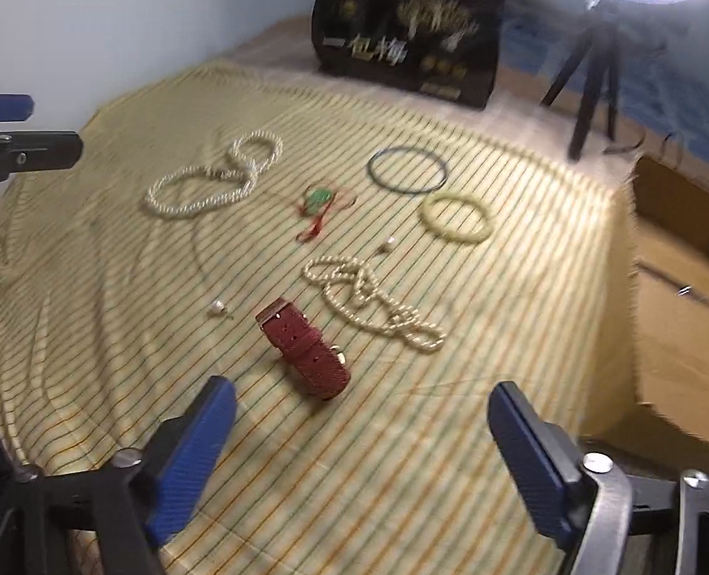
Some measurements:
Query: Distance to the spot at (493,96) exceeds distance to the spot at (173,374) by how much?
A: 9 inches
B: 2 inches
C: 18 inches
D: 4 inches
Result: A
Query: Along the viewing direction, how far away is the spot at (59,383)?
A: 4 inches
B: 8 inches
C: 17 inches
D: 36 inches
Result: B
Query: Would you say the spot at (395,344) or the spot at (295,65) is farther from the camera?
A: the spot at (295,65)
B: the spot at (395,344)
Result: A
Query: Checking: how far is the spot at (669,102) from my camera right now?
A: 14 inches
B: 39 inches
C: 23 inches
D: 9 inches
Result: C
